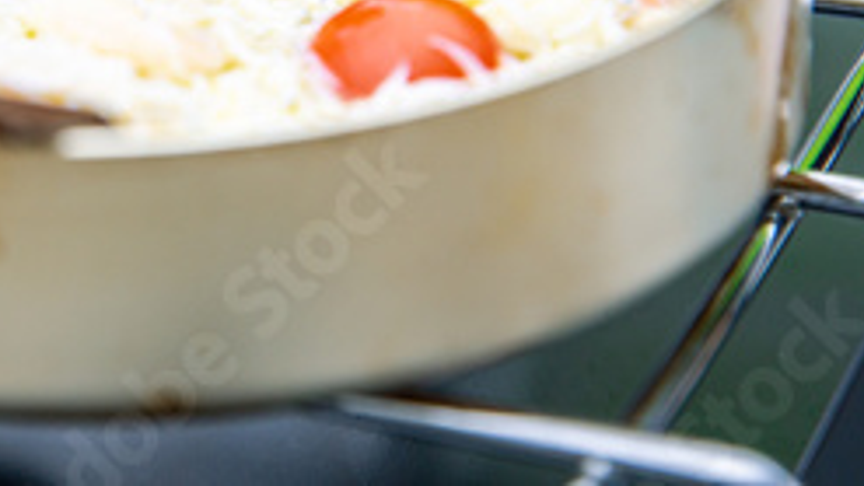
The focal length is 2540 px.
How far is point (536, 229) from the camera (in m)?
0.325
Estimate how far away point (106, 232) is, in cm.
31.1
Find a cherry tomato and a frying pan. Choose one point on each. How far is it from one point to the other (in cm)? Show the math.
Cherry tomato: at (404, 40), depth ≈ 35.5 cm
Frying pan: at (180, 215), depth ≈ 31.0 cm
Gap across the image ≈ 3.8 cm
Depth gap = 35.5 − 31.0 = 4.5 cm
Straight-line distance = √(gap across the image² + depth gap²) = √(3.8² + 4.5²) = 5.9 cm
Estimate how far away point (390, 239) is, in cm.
31.8
